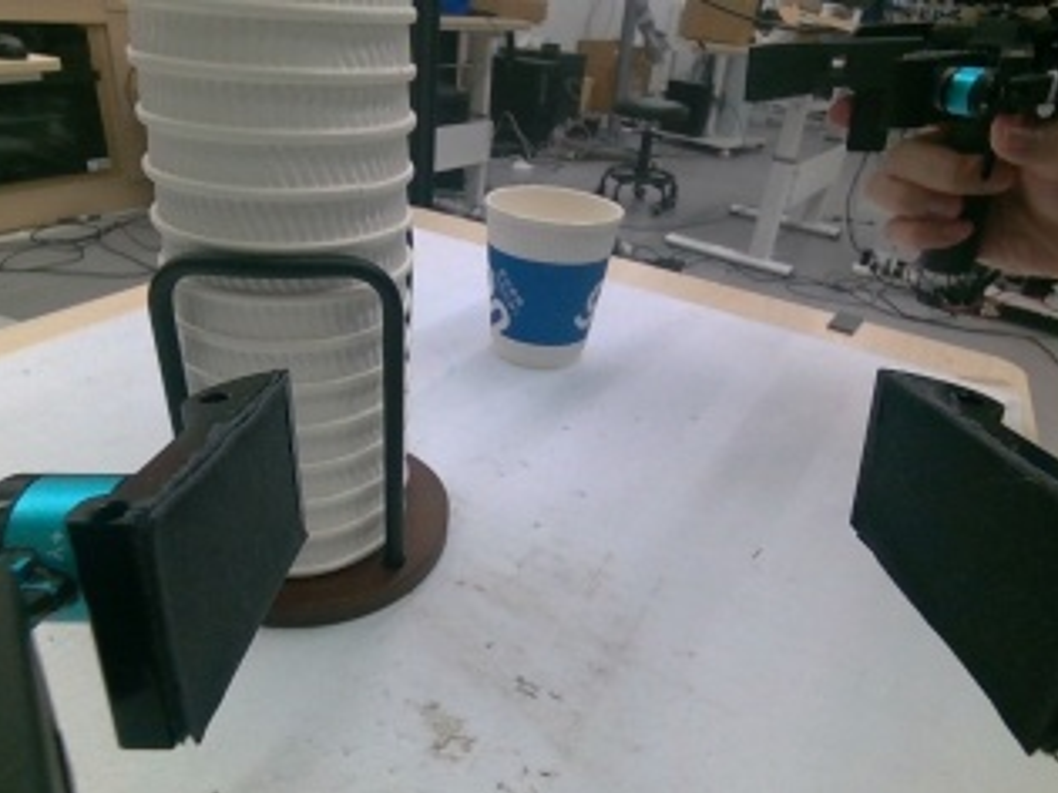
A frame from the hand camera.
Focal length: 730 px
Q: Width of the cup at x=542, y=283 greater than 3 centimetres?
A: Yep
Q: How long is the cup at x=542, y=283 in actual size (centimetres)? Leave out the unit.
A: 10.9
